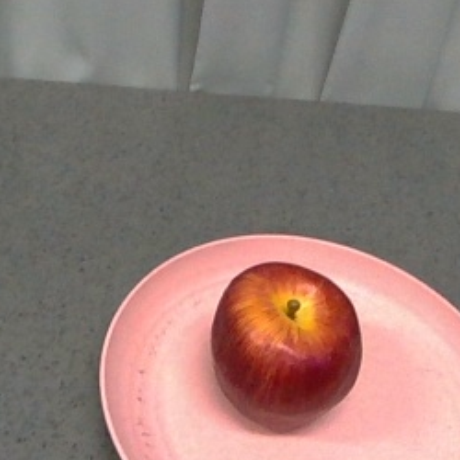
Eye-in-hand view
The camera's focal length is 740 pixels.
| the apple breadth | 7.7 centimeters |
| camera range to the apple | 36.3 centimeters |
